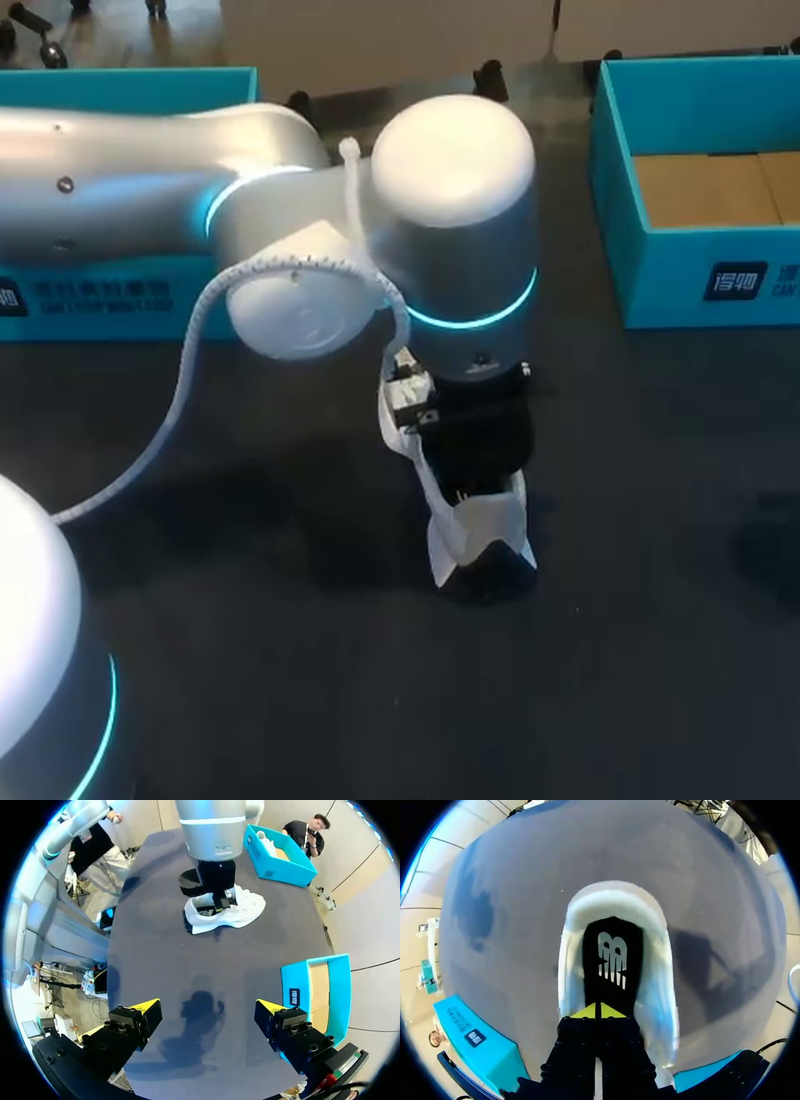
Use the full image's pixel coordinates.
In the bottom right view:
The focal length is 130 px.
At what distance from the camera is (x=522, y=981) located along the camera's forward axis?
0.194 metres

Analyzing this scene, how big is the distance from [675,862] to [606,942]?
0.561 ft

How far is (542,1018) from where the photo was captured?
0.198m

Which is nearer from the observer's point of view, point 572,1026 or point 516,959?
point 572,1026

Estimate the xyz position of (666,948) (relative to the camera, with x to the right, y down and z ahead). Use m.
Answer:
(0.043, -0.003, 0.078)

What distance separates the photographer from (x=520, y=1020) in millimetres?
208

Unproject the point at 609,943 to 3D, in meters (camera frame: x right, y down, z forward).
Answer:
(0.011, -0.009, 0.128)

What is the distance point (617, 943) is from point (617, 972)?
0.029 metres

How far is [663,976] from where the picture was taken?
8.6 centimetres

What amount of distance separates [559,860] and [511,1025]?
33.9cm

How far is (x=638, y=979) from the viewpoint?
13.0 cm

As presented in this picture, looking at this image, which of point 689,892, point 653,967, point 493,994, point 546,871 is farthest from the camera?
point 493,994

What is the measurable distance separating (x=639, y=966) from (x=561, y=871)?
0.171 m

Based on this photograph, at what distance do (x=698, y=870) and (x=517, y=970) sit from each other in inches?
13.68

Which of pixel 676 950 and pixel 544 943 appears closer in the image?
pixel 676 950

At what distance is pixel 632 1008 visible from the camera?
0.138 metres

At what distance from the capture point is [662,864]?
0.480 feet

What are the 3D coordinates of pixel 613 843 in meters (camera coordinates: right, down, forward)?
(0.022, -0.168, 0.151)

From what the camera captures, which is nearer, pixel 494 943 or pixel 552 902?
pixel 552 902

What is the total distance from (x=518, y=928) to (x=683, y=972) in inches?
10.33

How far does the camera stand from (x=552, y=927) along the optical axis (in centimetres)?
17.7

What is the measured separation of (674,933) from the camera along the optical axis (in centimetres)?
15.6

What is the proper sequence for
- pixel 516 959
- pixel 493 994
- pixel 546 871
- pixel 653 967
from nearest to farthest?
pixel 653 967, pixel 546 871, pixel 516 959, pixel 493 994
